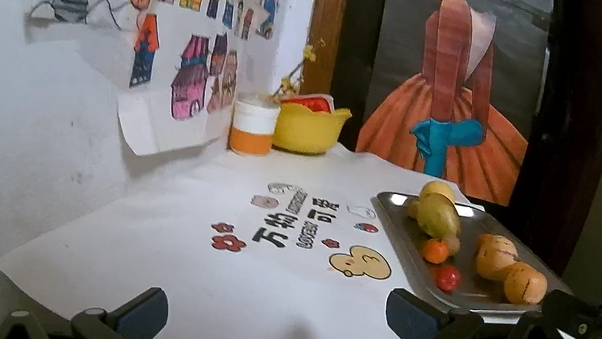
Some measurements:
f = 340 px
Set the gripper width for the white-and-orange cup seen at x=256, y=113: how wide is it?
Around 76 mm across.
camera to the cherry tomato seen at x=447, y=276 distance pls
It's about 282 mm away.
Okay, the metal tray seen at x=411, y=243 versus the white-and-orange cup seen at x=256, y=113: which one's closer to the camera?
I'd say the metal tray.
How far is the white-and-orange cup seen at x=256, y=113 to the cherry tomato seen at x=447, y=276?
Roughly 421 mm.
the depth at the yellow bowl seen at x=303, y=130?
That's 655 mm.
